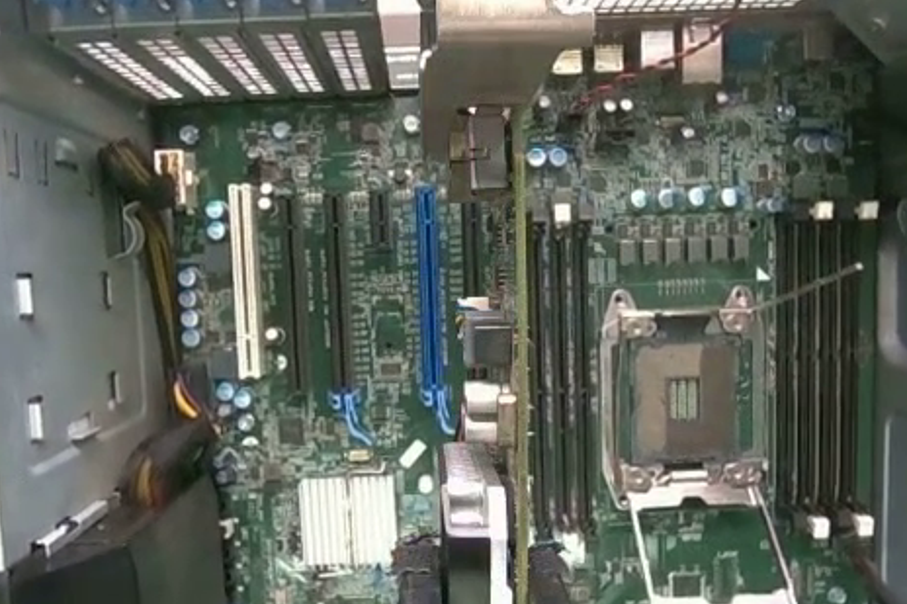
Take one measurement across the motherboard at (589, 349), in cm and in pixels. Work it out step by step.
Physical span ≈ 31.7 cm
Edges: (186, 361), (872, 342)
Span in pixels = √((872 − 186)² + (361 − 342)²) = 686 px
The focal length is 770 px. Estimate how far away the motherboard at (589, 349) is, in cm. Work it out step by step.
Distance = focal length × physical span / span in pixels = 770 × 31.7 / 686 = 35.6 cm
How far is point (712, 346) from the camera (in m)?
0.354
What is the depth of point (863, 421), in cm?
35.9
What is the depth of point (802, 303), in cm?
35.0
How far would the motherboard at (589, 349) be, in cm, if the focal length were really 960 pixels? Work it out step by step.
Distance = focal length × physical span / span in pixels = 960 × 31.7 / 686 = 44.4 cm
